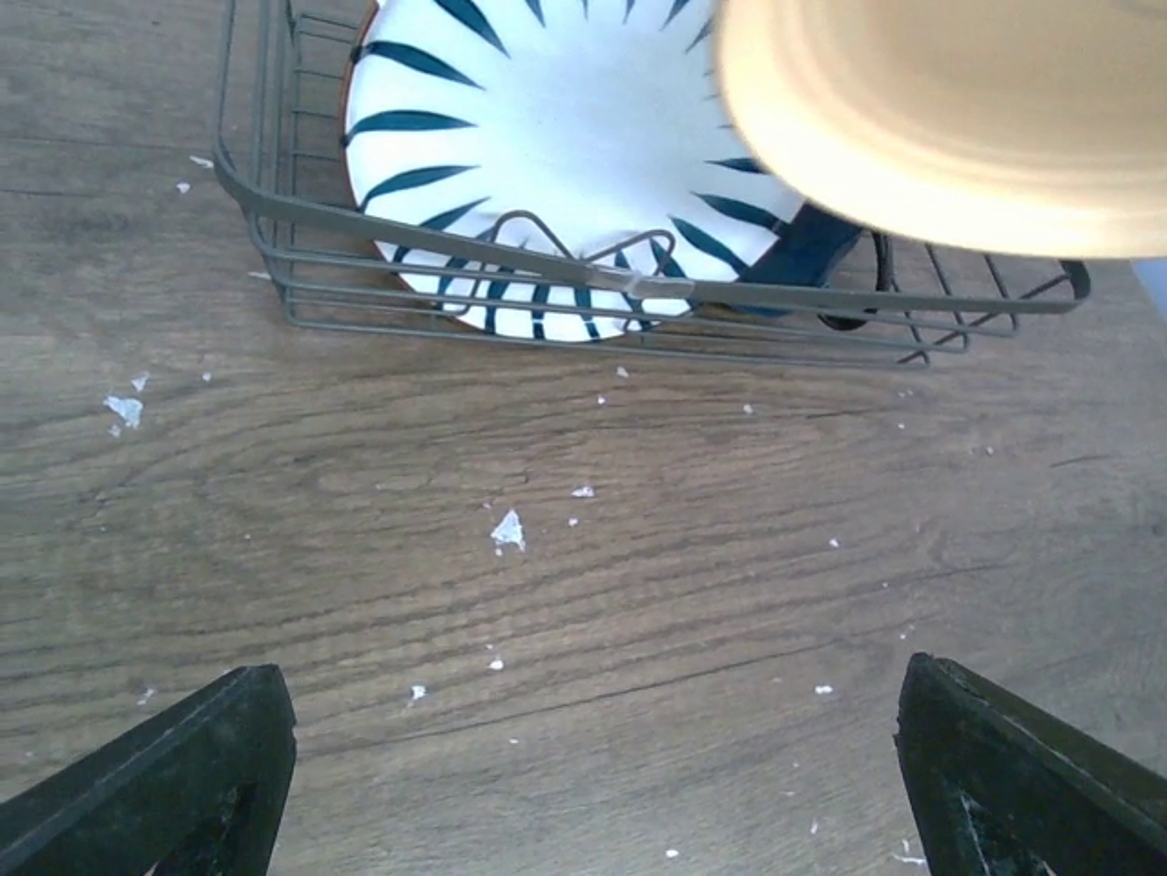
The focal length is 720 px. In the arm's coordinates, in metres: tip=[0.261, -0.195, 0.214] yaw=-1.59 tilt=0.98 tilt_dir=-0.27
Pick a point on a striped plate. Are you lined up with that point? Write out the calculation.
Striped plate: pixel (569, 110)
Spot straight below the gripper: (408, 789)
Offset right in the image ≈ 0.020 m
Offset up in the image ≈ 0.227 m
Image right, in the arm's axes = (cos(yaw), sin(yaw)) = (cos(-1.59), sin(-1.59)) = (-0.019, -1.000)
Image up, in the arm's axes = (-sin(yaw), cos(yaw)) = (1.000, -0.019)
Move = offset right × image right + offset up × image up = 0.020 × (-0.019, -1.000) + 0.227 × (1.000, -0.019) = (0.227, -0.024) m
New position = tip + move = (0.261, -0.195) + (0.227, -0.024) = (0.488, -0.219) m
Distance to move = √(0.227² + (-0.024)²) = 0.228 m
Lined up (within 0.02 m)? 0.228 ≥ 0.02, so no
